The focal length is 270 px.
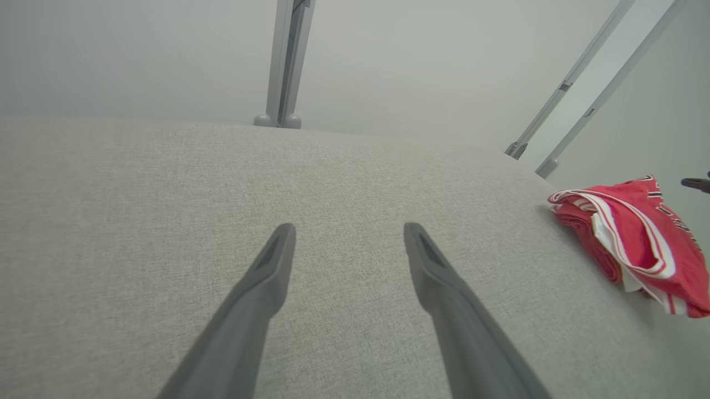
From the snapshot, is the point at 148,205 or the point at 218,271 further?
the point at 148,205

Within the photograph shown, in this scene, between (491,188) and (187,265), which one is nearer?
(187,265)

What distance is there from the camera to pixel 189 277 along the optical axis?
159 millimetres

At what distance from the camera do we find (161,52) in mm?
458

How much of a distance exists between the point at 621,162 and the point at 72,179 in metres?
1.228

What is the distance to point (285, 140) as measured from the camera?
1.077ft

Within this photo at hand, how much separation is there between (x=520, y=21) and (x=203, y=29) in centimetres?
76.3

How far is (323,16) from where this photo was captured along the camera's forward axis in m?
0.532

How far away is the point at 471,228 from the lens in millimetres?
286

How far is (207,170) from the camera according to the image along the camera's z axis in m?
0.236

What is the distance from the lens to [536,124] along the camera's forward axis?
100.6cm

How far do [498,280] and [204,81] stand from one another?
1.884 ft

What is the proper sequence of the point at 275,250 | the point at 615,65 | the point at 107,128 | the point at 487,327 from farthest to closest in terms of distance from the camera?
the point at 615,65
the point at 107,128
the point at 275,250
the point at 487,327

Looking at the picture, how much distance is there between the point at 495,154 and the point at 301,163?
0.424m

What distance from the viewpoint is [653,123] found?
760mm

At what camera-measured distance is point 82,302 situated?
0.434 ft

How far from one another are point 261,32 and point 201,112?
7.86 inches

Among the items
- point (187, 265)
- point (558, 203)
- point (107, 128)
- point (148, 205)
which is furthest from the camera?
point (558, 203)

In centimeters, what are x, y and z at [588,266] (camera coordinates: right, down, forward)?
(27.7, 8.9, 31.1)

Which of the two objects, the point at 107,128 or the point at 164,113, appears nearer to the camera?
the point at 107,128

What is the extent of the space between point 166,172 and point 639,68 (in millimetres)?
1235

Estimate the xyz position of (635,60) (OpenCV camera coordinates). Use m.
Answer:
(0.877, -0.406, 0.795)

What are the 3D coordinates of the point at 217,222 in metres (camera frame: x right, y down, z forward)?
(-0.096, 0.022, 0.194)
